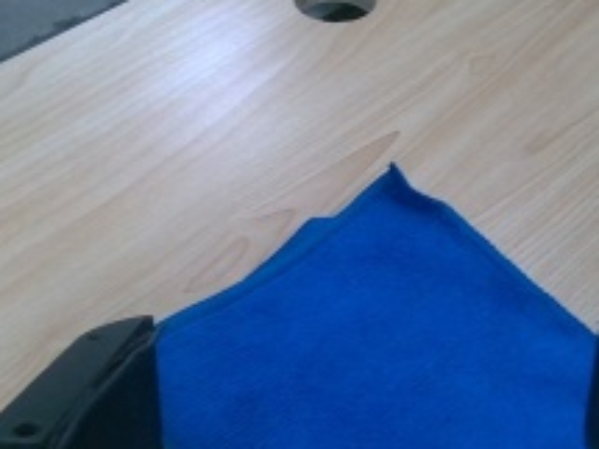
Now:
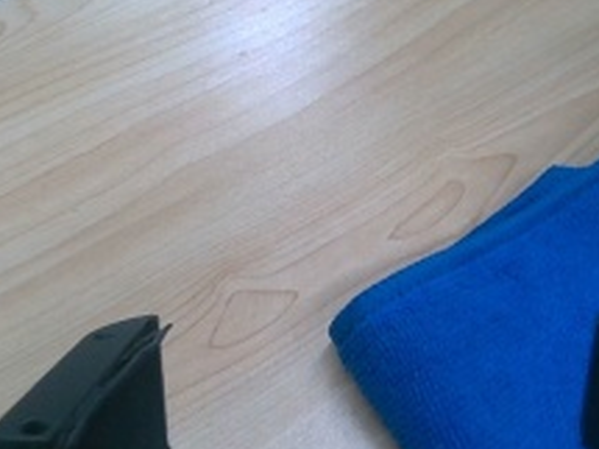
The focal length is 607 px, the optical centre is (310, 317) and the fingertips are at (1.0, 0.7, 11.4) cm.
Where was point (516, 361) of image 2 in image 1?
[262, 380]
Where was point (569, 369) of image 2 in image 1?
[313, 381]
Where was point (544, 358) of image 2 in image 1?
[289, 375]
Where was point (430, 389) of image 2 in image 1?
[176, 410]
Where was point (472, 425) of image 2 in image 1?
[209, 434]
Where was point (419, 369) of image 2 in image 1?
[167, 396]
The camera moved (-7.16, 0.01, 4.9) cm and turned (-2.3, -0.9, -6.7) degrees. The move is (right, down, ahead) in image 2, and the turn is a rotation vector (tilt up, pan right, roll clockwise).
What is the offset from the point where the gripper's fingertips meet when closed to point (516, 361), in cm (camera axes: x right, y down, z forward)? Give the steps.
Same point in image 1: (262, 380)
Lens distortion: small
Without the rotation = (262, 380) rotated by (2.3, 0.9, 6.7) degrees = (266, 350)
Disparity in x = 266 - 516 = -250 px
Pixels from centre = 266 - 310 = -44 px
Depth = (focal length × move right - pixels from centre × move ahead) / disparity = (607 × (-7.16) - (-44) × 4.9) / (-250) = (-4346.12 - (-215.6)) / (-250) = -4130.52 / (-250) = 16.5 cm
Right of the camera = (x - centre x) × depth / focal length = (516 - 310) × 16.5 / 607 = 5.6 cm
Down from the camera = (y - centre y) × depth / focal length = (361 - 317) × 16.5 / 607 = 1.2 cm
Offset = (right, down, depth) - fingertips = (5.6, 1.2, 16.5) - (1.0, 0.7, 11.4) = (4.6, 0.5, 5.1) cm
Would closing now pinch that exact spot? no
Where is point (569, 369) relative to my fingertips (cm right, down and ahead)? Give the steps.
Same point in image 1: (313, 381)
Lens distortion: small
Without the rotation = (313, 381) rotated by (2.3, 0.9, 6.7) degrees = (316, 357)
Disparity in x = 316 - 569 = -253 px
Pixels from centre = 316 - 310 = 6 px
Depth = (focal length × move right - pixels from centre × move ahead) / disparity = (607 × (-7.16) - 6 × 4.9) / (-253) = (-4346.12 - 29.4) / (-253) = -4375.52 / (-253) = 17.3 cm
Right of the camera = (x - centre x) × depth / focal length = (569 - 310) × 17.3 / 607 = 7.4 cm
Down from the camera = (y - centre y) × depth / focal length = (369 - 317) × 17.3 / 607 = 1.5 cm
Offset = (right, down, depth) - fingertips = (7.4, 1.5, 17.3) - (1.0, 0.7, 11.4) = (6.4, 0.8, 5.9) cm
Would closing now pinch that exact spot? no
